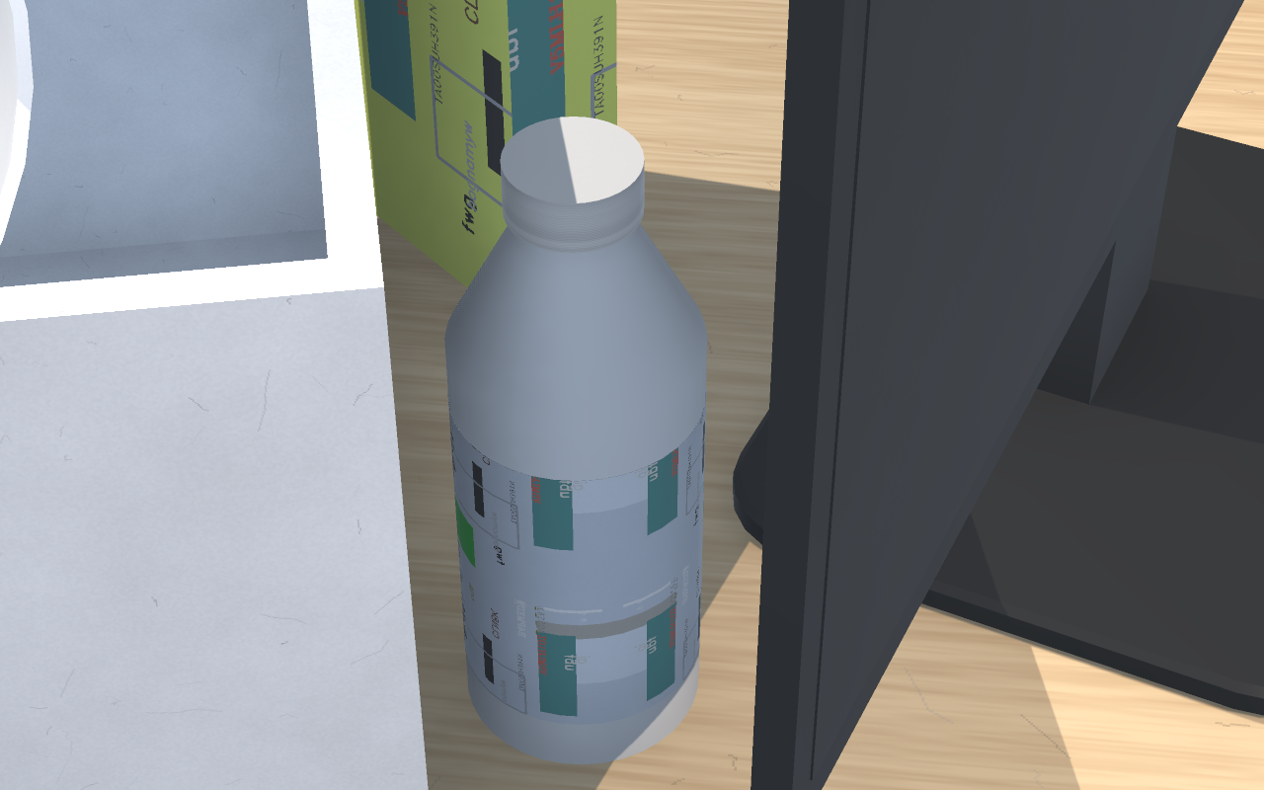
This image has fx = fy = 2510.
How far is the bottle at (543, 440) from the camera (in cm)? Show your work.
Real size ≈ 5.6 cm
Edges: (451, 440), (704, 440)
Size in the image = 704 - 451 = 253 px
Depth = focal length × real size / size in the image = 2510 × 5.6 / 253 = 55.6 cm
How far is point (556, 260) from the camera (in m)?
0.53
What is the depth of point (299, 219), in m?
0.76
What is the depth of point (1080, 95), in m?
0.50
